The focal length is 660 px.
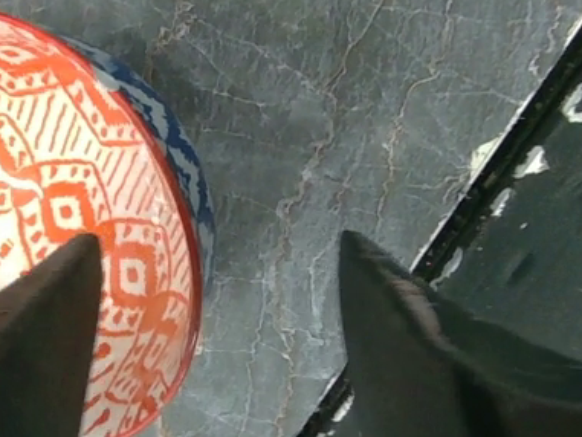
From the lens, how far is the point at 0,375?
0.09 meters

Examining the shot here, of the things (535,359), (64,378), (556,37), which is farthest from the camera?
(556,37)

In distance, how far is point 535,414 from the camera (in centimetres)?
6.3

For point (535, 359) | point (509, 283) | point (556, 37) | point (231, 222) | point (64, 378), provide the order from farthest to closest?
point (231, 222) > point (509, 283) > point (556, 37) > point (64, 378) > point (535, 359)

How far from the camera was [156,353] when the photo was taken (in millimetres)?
178

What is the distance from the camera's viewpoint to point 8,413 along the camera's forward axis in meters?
0.09

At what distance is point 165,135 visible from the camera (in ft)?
0.46

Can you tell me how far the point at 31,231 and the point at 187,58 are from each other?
77 millimetres

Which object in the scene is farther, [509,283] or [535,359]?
[509,283]

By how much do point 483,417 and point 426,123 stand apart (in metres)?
0.10

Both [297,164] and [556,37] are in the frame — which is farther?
[297,164]

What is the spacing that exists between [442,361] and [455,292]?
0.318 ft

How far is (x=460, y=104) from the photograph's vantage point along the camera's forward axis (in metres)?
0.17

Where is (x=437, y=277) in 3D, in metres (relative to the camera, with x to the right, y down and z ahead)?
(0.038, 0.015, 0.183)

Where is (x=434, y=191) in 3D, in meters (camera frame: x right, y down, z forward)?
(0.036, -0.007, 0.174)

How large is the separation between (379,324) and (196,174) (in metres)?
0.06

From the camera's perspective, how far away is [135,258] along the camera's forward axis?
0.20m

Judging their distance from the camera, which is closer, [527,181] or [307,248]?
[527,181]

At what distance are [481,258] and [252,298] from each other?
68 millimetres

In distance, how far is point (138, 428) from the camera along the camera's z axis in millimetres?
160

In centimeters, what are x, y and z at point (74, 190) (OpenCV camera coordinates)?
(-6.8, -0.9, 20.1)

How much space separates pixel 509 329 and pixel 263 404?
0.266 ft

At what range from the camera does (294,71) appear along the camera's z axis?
17.5cm
